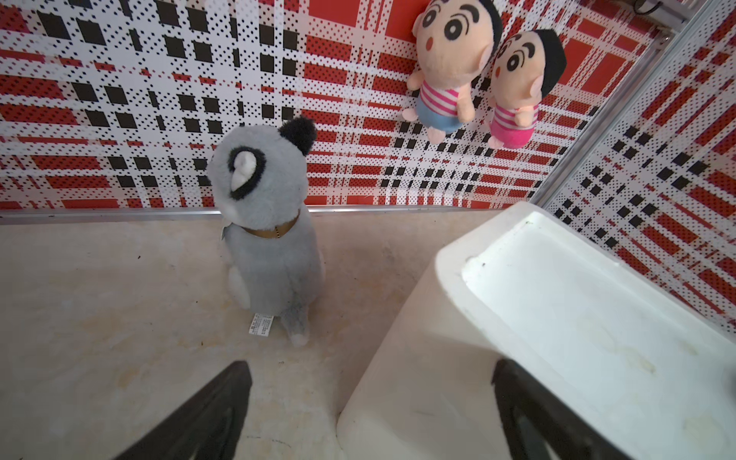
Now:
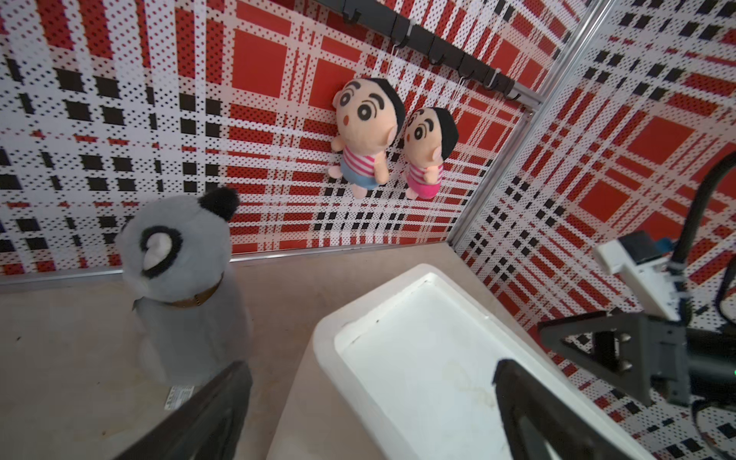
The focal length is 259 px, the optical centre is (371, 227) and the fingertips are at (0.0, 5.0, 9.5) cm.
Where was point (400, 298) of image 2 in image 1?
[506, 238]
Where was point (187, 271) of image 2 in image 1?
[269, 198]
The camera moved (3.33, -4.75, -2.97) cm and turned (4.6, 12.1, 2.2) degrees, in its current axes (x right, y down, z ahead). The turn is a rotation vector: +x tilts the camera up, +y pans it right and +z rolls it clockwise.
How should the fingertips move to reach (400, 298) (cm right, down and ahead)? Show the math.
Same point in image 1: (506, 238)
Lens distortion: small, but non-square pixels can throw off triangulation
Depth ≈ 25.1 cm
Right of the camera ≈ 2.8 cm
Down from the camera ≈ 6.4 cm
From the fingertips = (right, down, depth) − fingertips = (2.8, 6.4, 25.1) − (0.0, 5.0, 9.5) = (2.8, 1.4, 15.6) cm
Would closing now pinch that exact spot? no
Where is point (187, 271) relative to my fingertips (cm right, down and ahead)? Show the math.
Same point in image 1: (269, 198)
Lens distortion: small, but non-square pixels can throw off triangulation
Depth ≈ 27.6 cm
Right of the camera ≈ -19.7 cm
Down from the camera ≈ 4.5 cm
From the fingertips = (right, down, depth) − fingertips = (-19.7, 4.5, 27.6) − (0.0, 5.0, 9.5) = (-19.7, -0.5, 18.1) cm
Would closing now pinch that exact spot? no
